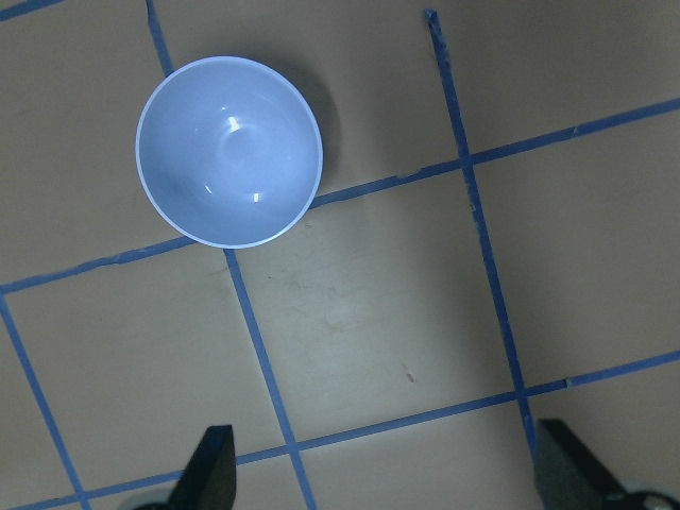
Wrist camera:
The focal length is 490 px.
### How far across, left or right, is the bowl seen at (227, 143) from the jaws?
A) left: 4.7 inches
B) right: 4.7 inches
A

### What advance is still needed to bring the fingertips level with the bowl?
A) 6.8 inches
B) 12.1 inches
B

### How far should the fingers shift up or down, in the wrist frame, to be in line with the bowl?
A) up: 5.0 inches
B) down: 5.0 inches
A

